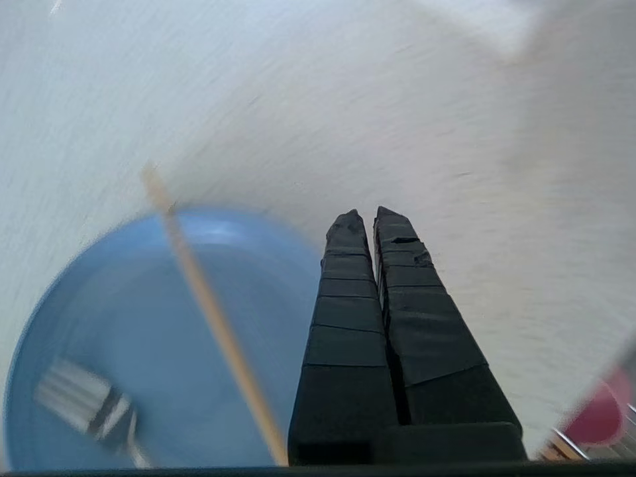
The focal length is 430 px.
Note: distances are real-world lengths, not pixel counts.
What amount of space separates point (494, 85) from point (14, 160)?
36.7cm

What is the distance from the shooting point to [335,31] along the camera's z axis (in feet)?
1.15

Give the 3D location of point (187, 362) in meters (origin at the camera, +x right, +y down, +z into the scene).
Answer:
(-0.082, 0.077, 0.272)

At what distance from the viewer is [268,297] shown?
0.889 feet

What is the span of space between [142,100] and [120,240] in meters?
0.13

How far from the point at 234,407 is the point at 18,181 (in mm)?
239

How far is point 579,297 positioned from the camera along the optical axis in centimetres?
25.3

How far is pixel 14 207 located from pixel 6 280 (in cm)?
5.6

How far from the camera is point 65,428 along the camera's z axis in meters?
0.25

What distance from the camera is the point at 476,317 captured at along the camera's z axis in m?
0.26

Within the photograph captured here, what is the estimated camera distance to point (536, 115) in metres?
0.30

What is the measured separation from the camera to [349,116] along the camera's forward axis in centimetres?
31.8

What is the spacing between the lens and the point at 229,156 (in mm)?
319

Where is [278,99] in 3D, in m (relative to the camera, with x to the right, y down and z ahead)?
(-0.030, -0.106, 0.332)

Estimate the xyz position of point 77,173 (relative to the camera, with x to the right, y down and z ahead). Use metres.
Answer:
(-0.181, -0.049, 0.329)

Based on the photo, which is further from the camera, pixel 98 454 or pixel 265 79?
pixel 265 79

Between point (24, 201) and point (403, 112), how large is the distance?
0.940ft

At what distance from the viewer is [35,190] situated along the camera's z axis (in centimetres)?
32.7

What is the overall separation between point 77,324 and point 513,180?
29.9 cm
